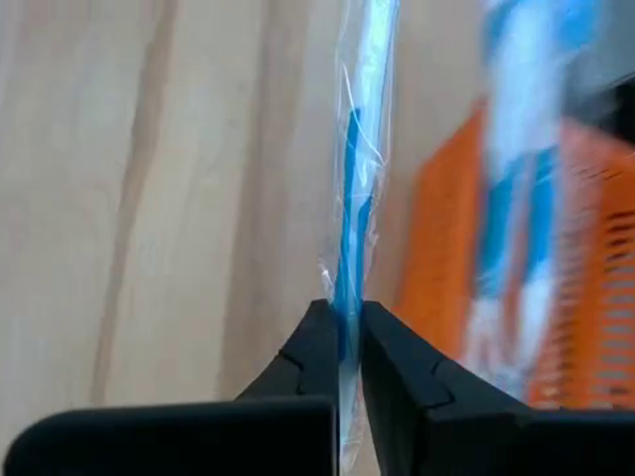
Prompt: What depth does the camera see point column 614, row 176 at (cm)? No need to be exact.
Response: about 20 centimeters

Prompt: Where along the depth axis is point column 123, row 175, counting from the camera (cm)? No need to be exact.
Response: about 17 centimeters

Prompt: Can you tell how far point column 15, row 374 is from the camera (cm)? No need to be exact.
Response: about 15 centimeters

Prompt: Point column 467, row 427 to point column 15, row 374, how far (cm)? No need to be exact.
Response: about 16 centimeters

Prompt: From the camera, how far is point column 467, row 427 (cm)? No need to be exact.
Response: about 5 centimeters

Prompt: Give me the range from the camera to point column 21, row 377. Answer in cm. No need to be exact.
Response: about 15 centimeters

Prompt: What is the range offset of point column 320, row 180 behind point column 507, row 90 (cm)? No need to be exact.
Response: about 5 centimeters

